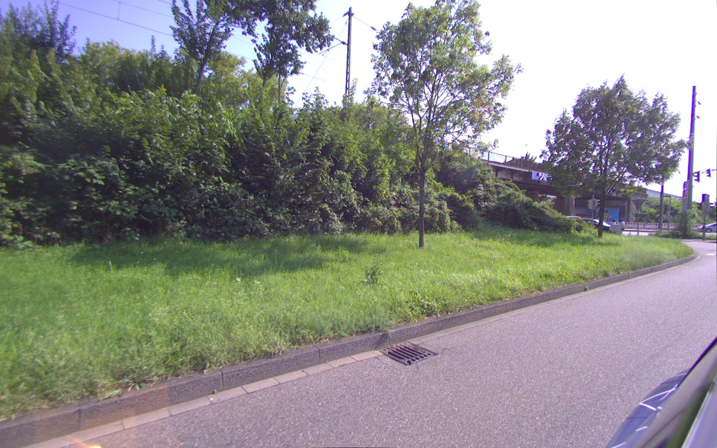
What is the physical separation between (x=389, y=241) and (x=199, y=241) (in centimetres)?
575

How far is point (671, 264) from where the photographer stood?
1252 centimetres

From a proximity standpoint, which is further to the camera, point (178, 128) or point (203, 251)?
point (178, 128)

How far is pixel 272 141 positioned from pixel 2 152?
20.2 ft

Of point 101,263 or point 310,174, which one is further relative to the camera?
point 310,174

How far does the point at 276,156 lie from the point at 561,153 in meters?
17.5

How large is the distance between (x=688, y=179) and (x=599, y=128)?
801 inches

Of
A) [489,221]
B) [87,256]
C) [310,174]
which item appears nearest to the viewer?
[87,256]

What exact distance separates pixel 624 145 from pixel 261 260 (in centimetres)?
2210

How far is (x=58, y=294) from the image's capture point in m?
4.62

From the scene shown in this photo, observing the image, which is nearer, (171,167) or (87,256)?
(87,256)

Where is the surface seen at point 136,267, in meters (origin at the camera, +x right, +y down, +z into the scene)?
(-3.74, 0.79, 6.38)

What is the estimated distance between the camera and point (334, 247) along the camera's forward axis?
1008 centimetres

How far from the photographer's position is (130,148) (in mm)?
8920

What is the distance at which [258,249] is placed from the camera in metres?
8.77

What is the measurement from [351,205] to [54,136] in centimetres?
897

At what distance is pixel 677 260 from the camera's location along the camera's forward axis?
13.1m

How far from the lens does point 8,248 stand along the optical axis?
706 cm

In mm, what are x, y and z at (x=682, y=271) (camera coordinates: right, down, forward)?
(9703, 1491, 10957)

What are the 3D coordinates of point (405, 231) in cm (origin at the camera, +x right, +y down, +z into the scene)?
(198, 43, 1423)

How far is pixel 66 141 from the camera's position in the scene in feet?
27.2

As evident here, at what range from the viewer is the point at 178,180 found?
386 inches

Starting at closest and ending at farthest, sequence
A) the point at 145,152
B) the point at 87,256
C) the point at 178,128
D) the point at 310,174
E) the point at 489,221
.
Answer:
the point at 87,256 → the point at 145,152 → the point at 178,128 → the point at 310,174 → the point at 489,221
